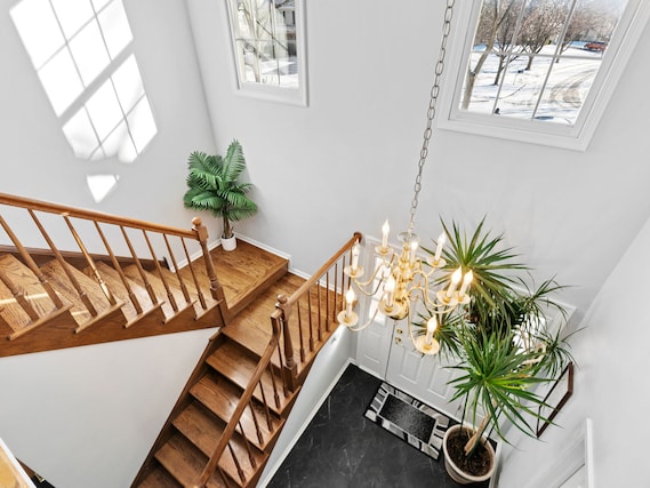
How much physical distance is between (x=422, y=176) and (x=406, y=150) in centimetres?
24

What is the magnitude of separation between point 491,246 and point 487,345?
24.8 inches

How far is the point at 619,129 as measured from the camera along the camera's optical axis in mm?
1700

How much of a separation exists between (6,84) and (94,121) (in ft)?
1.82

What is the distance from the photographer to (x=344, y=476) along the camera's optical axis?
2.99 metres

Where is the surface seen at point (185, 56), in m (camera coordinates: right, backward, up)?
(-1.40, -3.17, 1.89)

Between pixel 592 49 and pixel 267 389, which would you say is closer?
pixel 592 49

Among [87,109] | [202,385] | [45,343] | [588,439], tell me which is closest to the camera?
[588,439]

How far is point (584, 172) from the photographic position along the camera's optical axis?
1867 mm

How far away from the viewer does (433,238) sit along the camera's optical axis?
261cm

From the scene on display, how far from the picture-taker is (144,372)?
2.66 m

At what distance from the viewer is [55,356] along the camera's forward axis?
2.01m

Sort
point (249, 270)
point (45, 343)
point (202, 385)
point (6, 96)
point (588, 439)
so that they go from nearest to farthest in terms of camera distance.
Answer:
point (588, 439) → point (45, 343) → point (6, 96) → point (202, 385) → point (249, 270)

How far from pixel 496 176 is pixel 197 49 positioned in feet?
10.1

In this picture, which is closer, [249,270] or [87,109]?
[87,109]

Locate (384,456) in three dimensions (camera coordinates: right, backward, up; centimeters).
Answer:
(60, -311, -212)

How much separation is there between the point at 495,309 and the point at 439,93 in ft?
4.84

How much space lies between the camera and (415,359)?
3.35 m

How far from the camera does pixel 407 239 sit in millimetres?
1565

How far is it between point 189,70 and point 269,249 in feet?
6.97

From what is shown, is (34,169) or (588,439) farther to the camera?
(34,169)

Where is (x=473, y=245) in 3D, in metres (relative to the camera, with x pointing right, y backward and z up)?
(0.97, -2.03, -0.01)

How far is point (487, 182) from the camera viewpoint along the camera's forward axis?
219 cm
